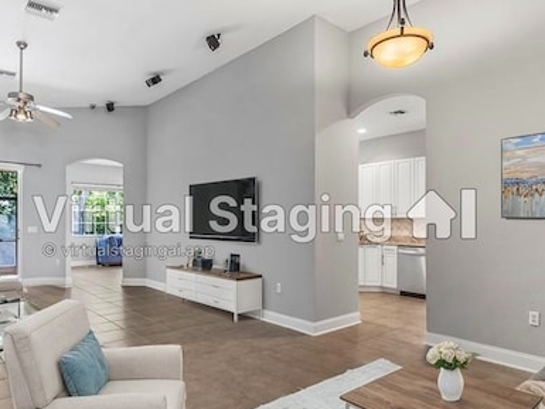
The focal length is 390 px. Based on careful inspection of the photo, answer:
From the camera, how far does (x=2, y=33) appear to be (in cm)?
465

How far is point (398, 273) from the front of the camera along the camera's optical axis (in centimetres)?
682

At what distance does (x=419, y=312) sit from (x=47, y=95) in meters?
7.31

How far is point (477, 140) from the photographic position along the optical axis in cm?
375

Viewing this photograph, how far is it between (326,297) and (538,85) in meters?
2.87

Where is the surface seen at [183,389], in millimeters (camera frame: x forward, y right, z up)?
(2023, -481, -1001)

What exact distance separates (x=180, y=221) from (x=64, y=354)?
5.10 m

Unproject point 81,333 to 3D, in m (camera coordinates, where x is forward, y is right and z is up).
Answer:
(2.08, -1.06, -0.72)

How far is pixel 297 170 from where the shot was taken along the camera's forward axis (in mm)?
4667

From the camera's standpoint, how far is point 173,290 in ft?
19.8

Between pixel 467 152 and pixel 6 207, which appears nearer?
pixel 467 152

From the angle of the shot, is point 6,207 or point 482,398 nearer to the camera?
point 482,398

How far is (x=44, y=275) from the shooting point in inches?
295

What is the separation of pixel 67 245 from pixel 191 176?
11.0 ft

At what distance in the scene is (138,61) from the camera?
572 centimetres

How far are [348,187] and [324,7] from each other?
205cm

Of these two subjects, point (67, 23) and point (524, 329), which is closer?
point (524, 329)

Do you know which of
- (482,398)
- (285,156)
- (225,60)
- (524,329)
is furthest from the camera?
(225,60)

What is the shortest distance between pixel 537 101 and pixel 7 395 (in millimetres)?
4823

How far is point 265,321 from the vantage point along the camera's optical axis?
4.86 metres

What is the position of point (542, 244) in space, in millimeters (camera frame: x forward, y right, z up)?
(3348, 2277, -342)

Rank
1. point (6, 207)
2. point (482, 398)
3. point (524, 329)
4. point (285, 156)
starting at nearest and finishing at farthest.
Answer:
point (482, 398)
point (524, 329)
point (285, 156)
point (6, 207)

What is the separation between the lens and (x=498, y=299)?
357 centimetres
